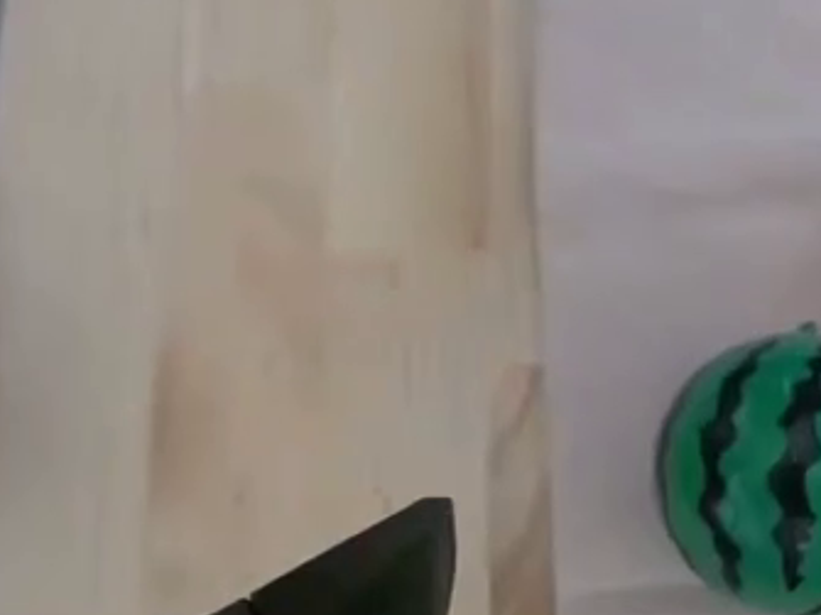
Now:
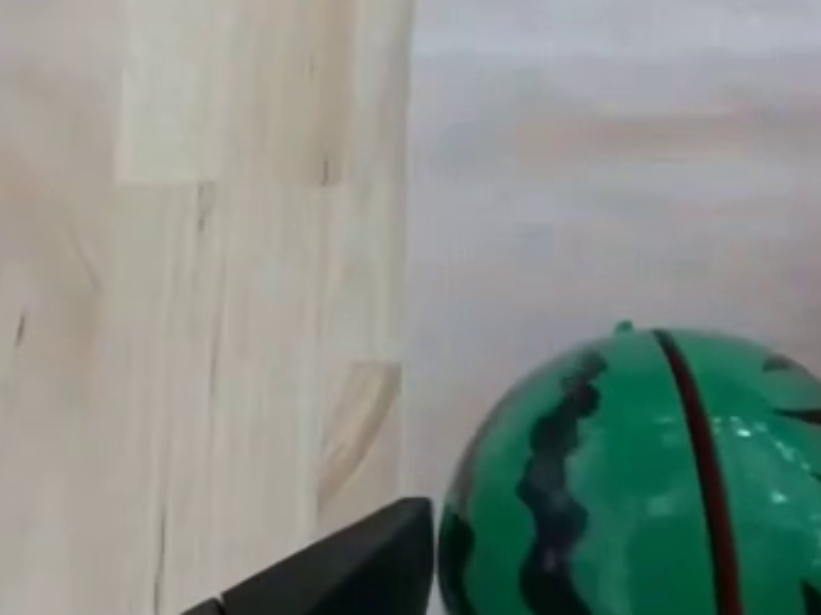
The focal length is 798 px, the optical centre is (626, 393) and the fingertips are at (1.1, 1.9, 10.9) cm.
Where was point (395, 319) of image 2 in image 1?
[538, 335]
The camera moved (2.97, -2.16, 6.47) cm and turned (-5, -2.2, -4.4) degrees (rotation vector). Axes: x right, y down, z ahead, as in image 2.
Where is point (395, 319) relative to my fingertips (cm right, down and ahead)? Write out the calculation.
Same point in image 1: (538, 335)
Lens distortion: small
Without the rotation = (538, 335) rotated by (5, 2.2, 4.4) degrees = (576, 259)
Shift in x = 576 − 395 = 181 px
Pixels from centre = 576 − 626 = -50 px
Depth = (focal length × move right − pixels from centre × move ahead) / shift = (798 × 2.97 − (-50) × 6.47) / 181 = (2370.06 − (-323.5)) / 181 = 2693.56 / 181 = 14.9 cm
Right of the camera = (x − centre x) × depth / focal length = (395 − 626) × 14.9 / 798 = -4.3 cm
Down from the camera = (y − centre y) × depth / focal length = (319 − 393) × 14.9 / 798 = -1.4 cm
Offset = (right, down, depth) − fingertips = (-4.3, -1.4, 14.9) − (1.1, 1.9, 10.9) = (-5.4, -3.3, 4.0) cm
Would the fingertips close on that exact spot? no
